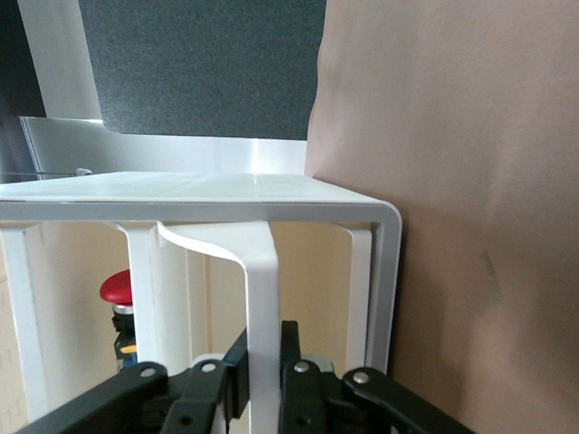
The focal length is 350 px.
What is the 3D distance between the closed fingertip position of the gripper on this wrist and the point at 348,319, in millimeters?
83

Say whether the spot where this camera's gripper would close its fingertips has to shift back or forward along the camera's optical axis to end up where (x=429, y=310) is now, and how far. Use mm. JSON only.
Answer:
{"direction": "forward", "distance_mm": 20}

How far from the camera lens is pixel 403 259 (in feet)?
0.709

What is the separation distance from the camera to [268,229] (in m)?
0.179

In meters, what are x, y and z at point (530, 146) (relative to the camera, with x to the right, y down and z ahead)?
(0.080, -0.025, 0.117)

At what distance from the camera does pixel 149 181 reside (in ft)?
1.030

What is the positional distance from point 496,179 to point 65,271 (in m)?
0.249

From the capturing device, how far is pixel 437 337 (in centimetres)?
17.5

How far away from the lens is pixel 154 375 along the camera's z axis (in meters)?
0.109

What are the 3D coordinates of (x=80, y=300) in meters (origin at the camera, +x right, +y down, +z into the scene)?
(-0.148, 0.056, 0.243)

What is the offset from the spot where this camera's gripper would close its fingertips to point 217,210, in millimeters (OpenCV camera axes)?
(-31, -68, 28)

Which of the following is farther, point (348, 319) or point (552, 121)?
point (348, 319)

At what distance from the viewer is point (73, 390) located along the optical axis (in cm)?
23.4

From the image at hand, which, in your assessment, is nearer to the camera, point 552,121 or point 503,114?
point 552,121

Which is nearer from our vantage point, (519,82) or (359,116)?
(519,82)

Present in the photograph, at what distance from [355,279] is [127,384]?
14.6cm

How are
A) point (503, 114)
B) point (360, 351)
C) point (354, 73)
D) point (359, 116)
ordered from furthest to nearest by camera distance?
1. point (354, 73)
2. point (359, 116)
3. point (360, 351)
4. point (503, 114)

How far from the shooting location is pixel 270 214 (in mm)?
196

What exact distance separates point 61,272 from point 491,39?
10.39 inches

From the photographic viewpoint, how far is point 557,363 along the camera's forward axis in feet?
0.344

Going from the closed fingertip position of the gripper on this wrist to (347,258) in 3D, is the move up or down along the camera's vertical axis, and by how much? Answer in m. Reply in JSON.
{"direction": "up", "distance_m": 0.037}

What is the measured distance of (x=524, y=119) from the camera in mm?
120

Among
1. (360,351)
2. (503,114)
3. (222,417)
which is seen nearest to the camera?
(222,417)

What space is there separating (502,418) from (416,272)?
0.084m

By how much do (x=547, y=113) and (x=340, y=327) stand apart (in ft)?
0.607

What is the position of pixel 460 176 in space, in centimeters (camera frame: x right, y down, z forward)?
(7.6, -2.0, 15.7)

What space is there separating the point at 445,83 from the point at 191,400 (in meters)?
0.174
